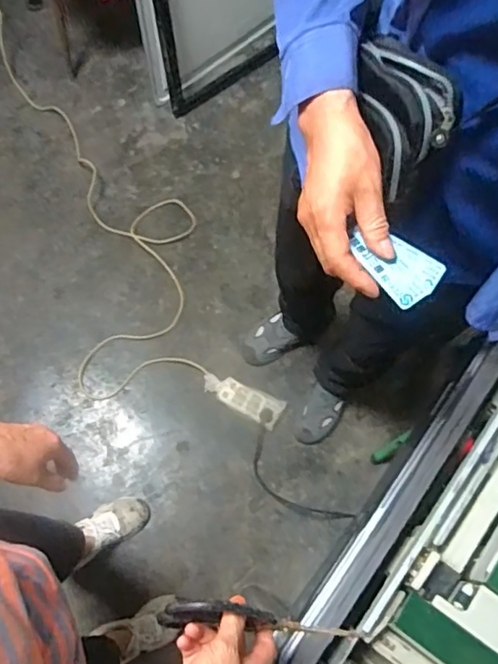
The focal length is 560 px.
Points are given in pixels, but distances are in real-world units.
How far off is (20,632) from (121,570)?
1.069 meters

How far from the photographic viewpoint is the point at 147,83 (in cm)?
176.3

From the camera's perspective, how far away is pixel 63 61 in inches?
74.13

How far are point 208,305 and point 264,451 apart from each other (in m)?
0.443

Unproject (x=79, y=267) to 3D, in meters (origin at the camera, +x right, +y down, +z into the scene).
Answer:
(-0.508, -0.180, 1.591)

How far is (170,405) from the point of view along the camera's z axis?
1498 mm

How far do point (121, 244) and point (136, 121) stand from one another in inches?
16.71

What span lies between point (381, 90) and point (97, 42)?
1616 millimetres

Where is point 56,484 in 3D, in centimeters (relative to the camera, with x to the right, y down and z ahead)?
(-23.0, 18.0, 61.8)

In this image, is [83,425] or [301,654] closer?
[301,654]

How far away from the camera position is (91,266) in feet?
5.233

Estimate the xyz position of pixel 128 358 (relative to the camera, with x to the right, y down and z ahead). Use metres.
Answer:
(-0.349, 0.080, 1.523)

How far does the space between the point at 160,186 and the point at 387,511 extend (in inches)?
49.59

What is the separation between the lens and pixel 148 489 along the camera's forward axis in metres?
1.411

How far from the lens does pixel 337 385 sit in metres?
1.449

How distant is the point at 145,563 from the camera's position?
4.485 feet

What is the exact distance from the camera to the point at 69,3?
5.996 feet

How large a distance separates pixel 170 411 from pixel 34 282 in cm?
53.3

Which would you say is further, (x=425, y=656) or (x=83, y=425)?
(x=83, y=425)

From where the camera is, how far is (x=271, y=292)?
165.7 centimetres
